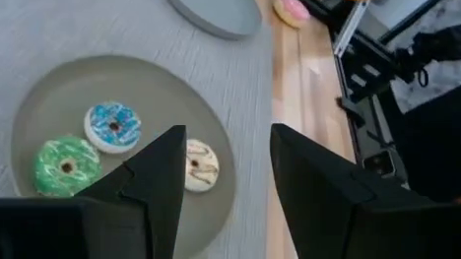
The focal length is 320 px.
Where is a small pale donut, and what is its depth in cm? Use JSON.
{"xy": [203, 164], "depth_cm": 30.0}
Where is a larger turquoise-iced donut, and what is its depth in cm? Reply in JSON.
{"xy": [67, 166], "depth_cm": 23.4}
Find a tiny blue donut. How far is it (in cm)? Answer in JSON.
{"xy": [111, 120], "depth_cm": 27.8}
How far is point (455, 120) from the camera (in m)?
1.983
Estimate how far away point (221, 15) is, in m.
0.528
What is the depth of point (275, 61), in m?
0.538
